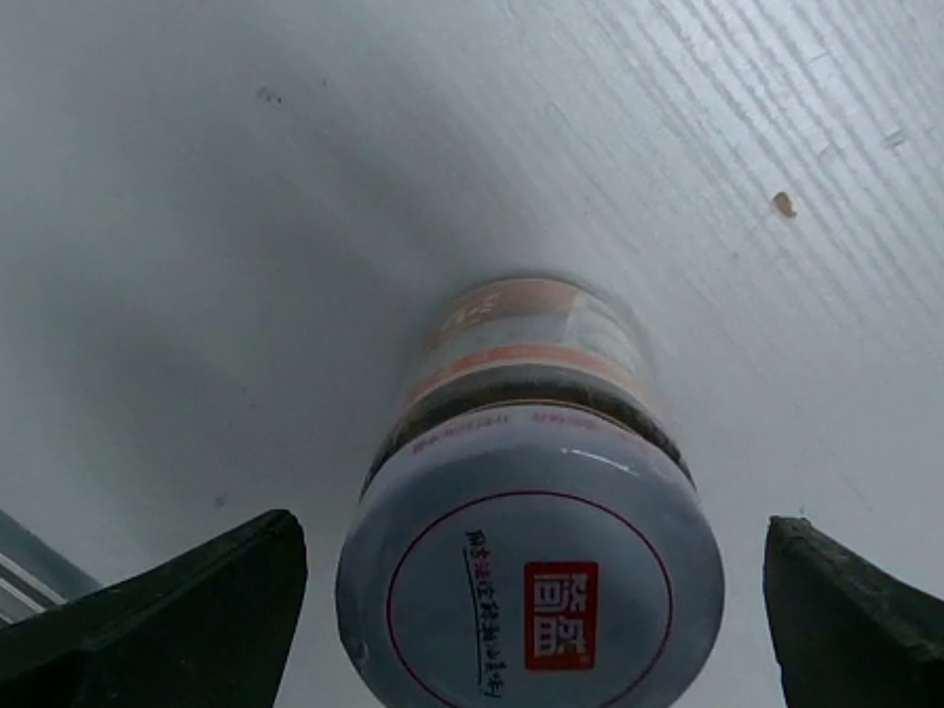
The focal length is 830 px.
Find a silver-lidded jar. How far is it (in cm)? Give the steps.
Pixel: (529, 597)
Opposite edges: (378, 456), (721, 605)
Apparent size = √((721 - 378)² + (605 - 456)²) = 374 px
Physical size ≈ 5.9 cm
Distance = focal length · physical size / apparent size = 830 · 5.9 / 374 = 13.1 cm
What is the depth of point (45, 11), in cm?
17.3
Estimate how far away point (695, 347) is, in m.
0.210
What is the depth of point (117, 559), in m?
0.228
